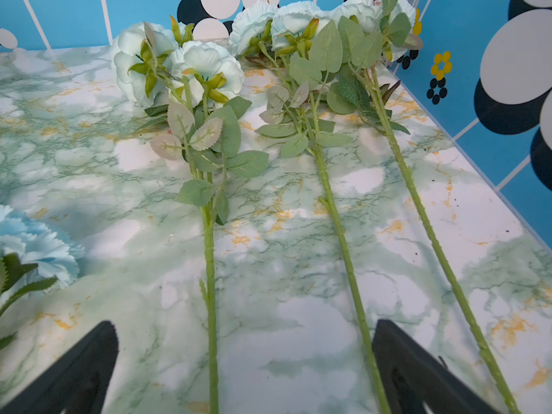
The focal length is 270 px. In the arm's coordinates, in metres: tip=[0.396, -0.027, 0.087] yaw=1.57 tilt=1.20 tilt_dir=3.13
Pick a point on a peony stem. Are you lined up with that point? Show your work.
Peony stem: at (210, 281)
Going straight down, the gripper lands at: (236, 374)
Offset right in the image ≈ -0.017 m
Offset up in the image ≈ 0.044 m
Image right, in the arm's axes = (cos(yaw), sin(yaw)) = (cos(1.57), sin(1.57)) = (0.001, 1.000)
Image up, in the arm's axes = (-sin(yaw), cos(yaw)) = (-1.000, 0.001)
Move = offset right · image right + offset up · image up = -0.017 · (0.001, 1.000) + 0.044 · (-1.000, 0.001) = (-0.044, -0.017) m
Target = tip + move = (0.396, -0.027) + (-0.044, -0.017) = (0.352, -0.044) m
Distance to move = √((-0.044)² + (-0.017)²) = 0.047 m
Lined up (within 0.02 m)? 0.047 ≥ 0.02, so no
